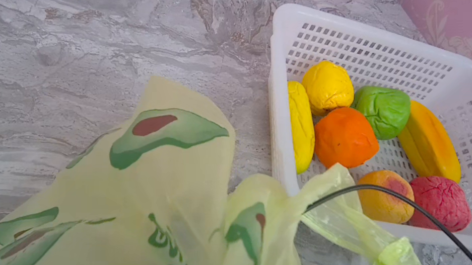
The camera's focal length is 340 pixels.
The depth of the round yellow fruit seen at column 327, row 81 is 44.1 cm.
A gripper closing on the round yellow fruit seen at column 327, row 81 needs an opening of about 5.8 cm.
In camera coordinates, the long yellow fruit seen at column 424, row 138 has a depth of 47.2 cm.
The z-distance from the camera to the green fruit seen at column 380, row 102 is 45.4 cm.
